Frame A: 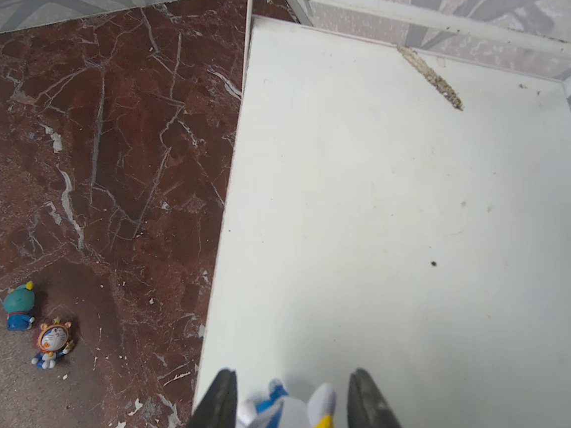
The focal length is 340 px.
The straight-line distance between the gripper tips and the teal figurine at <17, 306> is 0.431 metres.
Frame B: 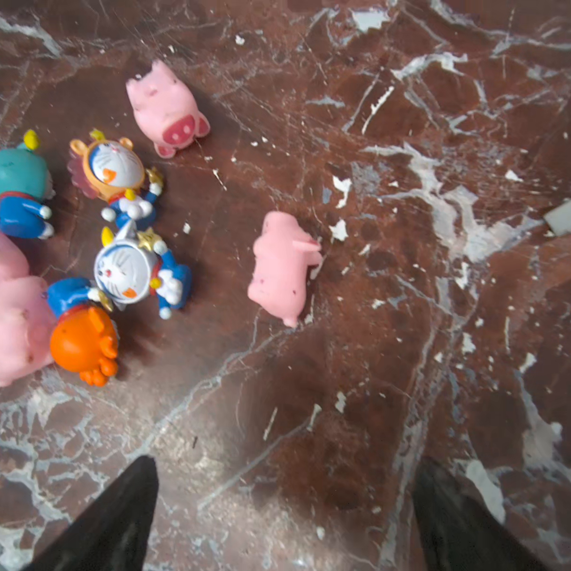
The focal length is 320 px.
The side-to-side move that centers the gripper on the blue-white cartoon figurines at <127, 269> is 0.069 metres to the left.
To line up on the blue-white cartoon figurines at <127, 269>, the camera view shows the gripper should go up.
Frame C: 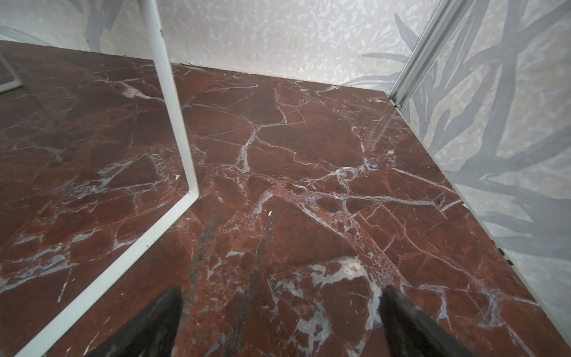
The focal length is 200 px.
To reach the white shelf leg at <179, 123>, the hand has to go left.
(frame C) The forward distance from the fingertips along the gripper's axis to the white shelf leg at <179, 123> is 0.078 metres.
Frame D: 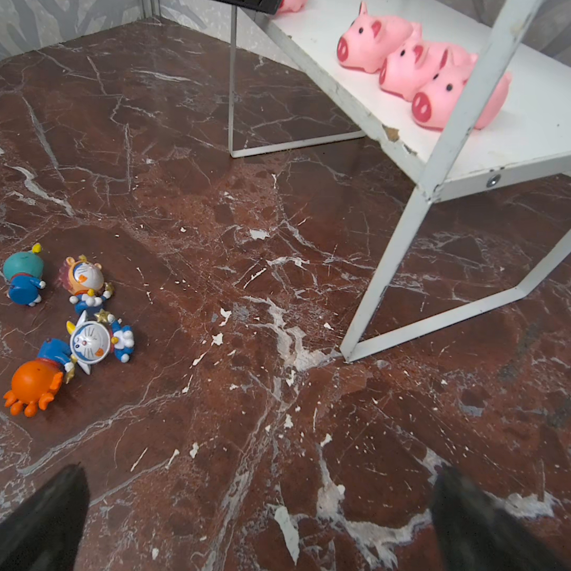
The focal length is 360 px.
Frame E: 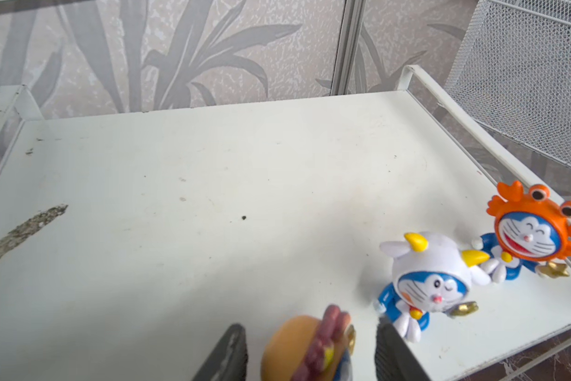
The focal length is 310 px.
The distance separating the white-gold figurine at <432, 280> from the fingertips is 0.050 metres.
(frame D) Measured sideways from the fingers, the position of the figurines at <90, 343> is 0.115 metres to the left.
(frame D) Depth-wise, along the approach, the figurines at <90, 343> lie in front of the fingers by 0.147 metres.
